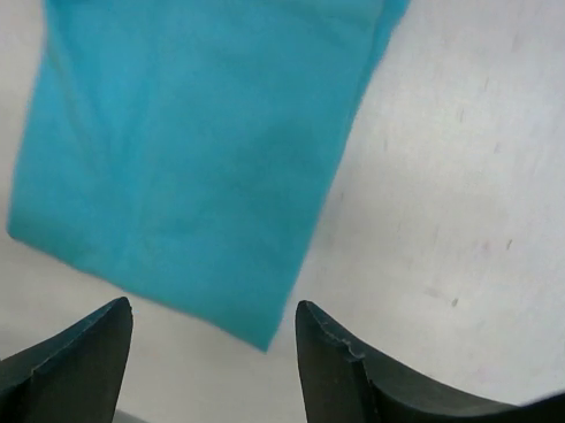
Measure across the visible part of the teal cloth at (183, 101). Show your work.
Real size ≈ 18.3 cm
Edges: (45, 46), (337, 163)
Apparent size = √((337 − 45)² + (163 − 46)²) = 315 px
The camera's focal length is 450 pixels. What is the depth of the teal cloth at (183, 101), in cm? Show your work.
Distance from the camera = focal length × real size / apparent size = 450 × 18.3 / 315 = 26.1 cm
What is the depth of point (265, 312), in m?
0.265
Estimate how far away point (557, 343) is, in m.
0.240
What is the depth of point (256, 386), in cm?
29.1
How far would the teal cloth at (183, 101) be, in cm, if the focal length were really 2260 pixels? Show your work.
Distance from the camera = focal length × real size / apparent size = 2260 × 18.3 / 315 = 131.3 cm
